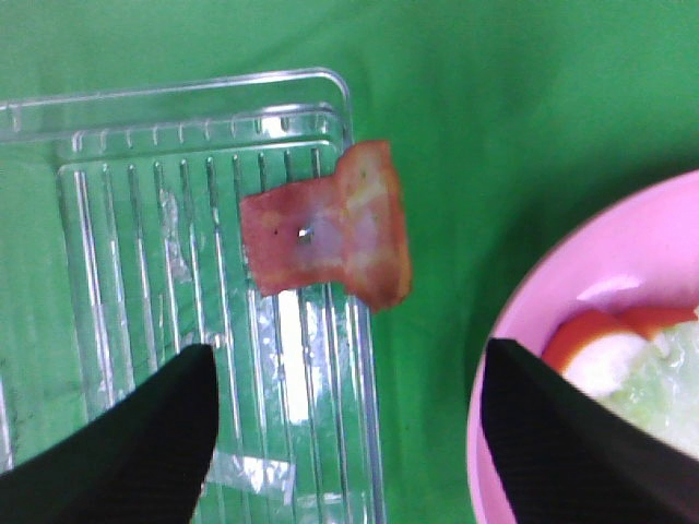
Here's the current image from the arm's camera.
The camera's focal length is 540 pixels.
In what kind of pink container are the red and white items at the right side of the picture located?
Bowl
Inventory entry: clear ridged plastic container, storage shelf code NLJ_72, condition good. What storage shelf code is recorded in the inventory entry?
The recorded storage shelf code is NLJ_72.
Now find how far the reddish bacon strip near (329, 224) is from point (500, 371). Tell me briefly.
approx 125 mm
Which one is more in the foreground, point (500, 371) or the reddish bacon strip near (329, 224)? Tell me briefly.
Point (500, 371), by the look of it.
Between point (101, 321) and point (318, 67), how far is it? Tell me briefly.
The distance is about 142 mm.
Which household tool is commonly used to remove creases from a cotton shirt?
A clothes iron
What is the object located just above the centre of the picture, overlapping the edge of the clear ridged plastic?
A reddish, bacon-like piece
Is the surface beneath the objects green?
Yes, it is green.
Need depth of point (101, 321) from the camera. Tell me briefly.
233 mm.
